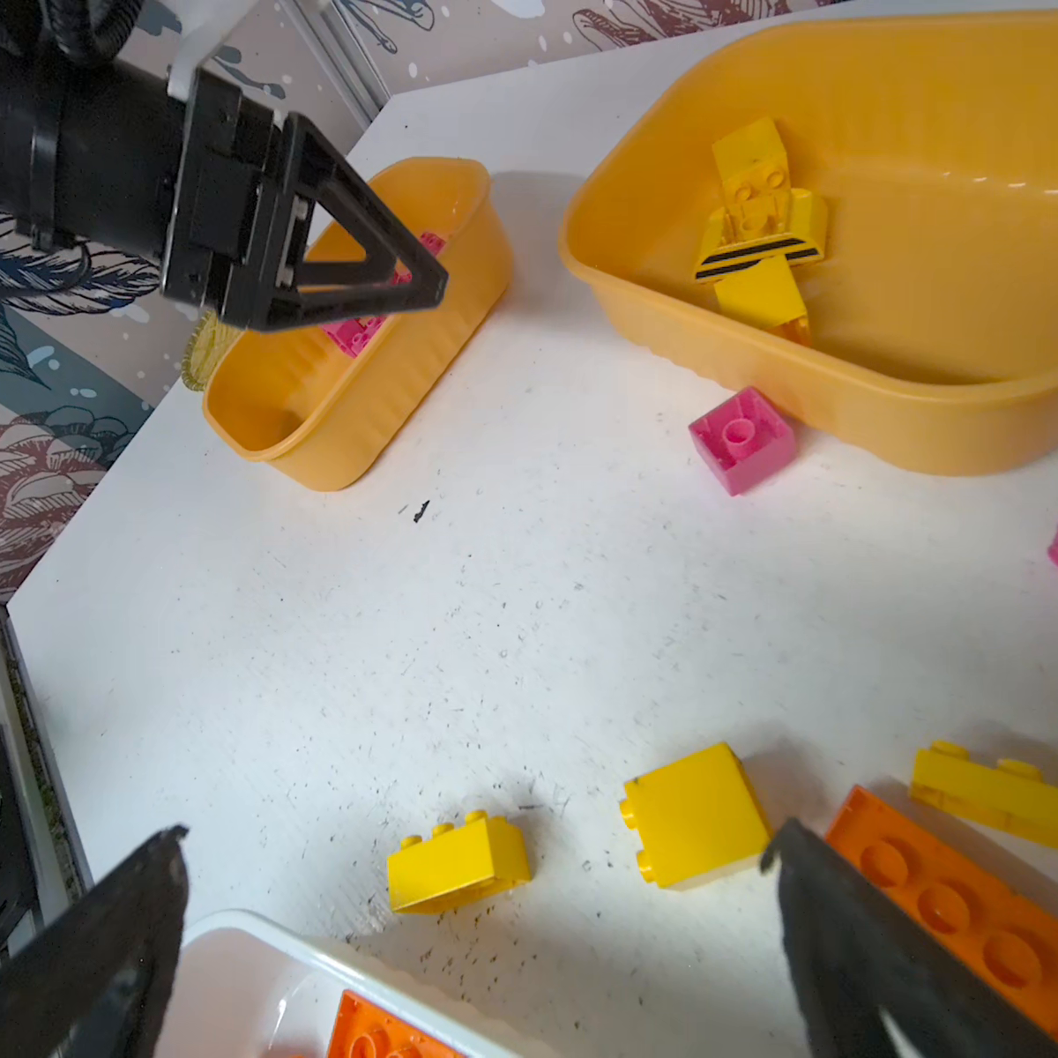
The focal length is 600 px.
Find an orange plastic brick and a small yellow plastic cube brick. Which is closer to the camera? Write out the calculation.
Orange plastic brick: pixel (1029, 957), depth ≈ 15.8 cm
Small yellow plastic cube brick: pixel (694, 813), depth ≈ 19.6 cm
Comparison: 15.8 < 19.6
Closer: orange plastic brick
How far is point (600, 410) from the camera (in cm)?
33.5
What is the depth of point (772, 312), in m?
0.27
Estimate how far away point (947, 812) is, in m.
0.19
